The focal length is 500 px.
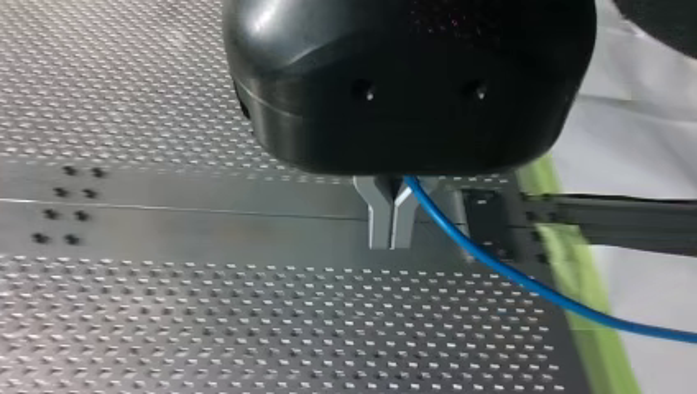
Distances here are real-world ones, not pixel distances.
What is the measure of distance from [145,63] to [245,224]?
308 mm

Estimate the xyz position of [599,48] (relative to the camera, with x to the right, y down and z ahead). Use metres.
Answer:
(0.431, -0.290, 0.883)

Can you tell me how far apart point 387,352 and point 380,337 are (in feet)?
0.051

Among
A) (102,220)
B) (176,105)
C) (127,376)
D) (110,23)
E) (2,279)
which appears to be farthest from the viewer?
(110,23)

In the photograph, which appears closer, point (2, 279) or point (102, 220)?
point (2, 279)

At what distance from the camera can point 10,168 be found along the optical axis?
0.547m

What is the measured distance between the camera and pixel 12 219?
50.8 cm

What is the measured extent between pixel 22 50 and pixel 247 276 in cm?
47.0

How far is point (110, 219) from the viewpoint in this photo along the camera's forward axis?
20.56 inches

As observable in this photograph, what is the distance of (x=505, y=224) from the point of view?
0.585 metres

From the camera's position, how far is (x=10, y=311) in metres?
0.449

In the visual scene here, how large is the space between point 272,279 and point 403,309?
0.136m

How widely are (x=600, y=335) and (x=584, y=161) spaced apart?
0.850 ft

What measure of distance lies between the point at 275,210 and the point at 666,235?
1.552 ft

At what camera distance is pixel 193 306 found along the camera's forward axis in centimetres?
47.5

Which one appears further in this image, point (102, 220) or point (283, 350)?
point (102, 220)

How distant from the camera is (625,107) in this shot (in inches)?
30.25

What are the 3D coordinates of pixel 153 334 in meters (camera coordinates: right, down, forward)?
(-0.181, 0.110, 0.453)

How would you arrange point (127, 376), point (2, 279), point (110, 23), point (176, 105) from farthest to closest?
1. point (110, 23)
2. point (176, 105)
3. point (2, 279)
4. point (127, 376)

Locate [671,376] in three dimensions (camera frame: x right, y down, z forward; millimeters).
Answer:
(312, 162, 491)

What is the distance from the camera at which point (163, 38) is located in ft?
2.359

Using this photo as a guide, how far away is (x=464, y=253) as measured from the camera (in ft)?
1.817

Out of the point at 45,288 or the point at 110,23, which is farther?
the point at 110,23
